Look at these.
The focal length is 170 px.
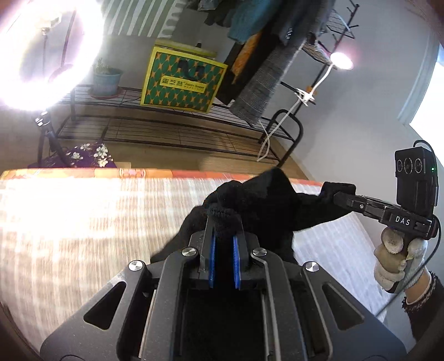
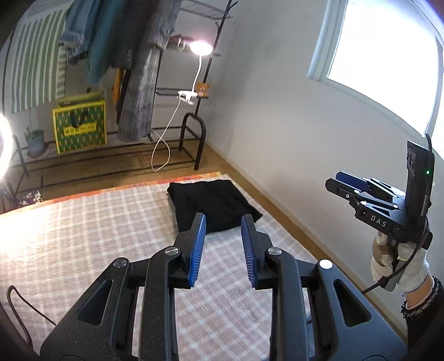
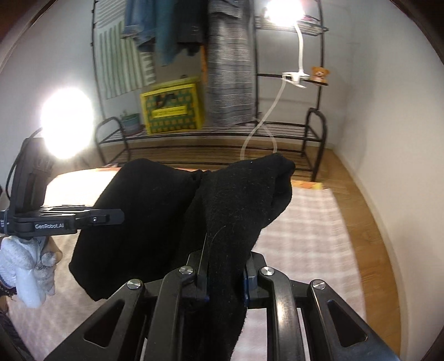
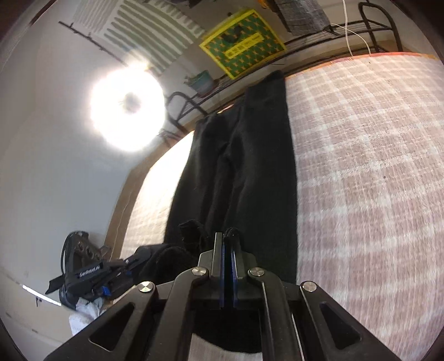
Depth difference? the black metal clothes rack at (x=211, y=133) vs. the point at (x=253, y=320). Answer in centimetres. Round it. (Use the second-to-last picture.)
69

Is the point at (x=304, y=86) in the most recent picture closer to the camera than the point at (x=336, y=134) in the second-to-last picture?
Yep

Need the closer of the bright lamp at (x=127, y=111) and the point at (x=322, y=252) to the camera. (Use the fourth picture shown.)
point at (x=322, y=252)

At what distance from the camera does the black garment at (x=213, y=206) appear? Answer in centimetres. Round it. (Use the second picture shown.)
55

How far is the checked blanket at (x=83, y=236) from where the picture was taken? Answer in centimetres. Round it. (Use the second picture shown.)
34

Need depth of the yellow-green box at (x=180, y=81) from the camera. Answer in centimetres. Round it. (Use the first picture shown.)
67

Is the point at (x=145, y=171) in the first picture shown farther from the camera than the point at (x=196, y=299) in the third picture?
Yep

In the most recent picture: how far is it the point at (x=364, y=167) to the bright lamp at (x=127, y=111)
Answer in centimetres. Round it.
72

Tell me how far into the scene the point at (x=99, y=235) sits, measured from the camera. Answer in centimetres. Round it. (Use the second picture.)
37

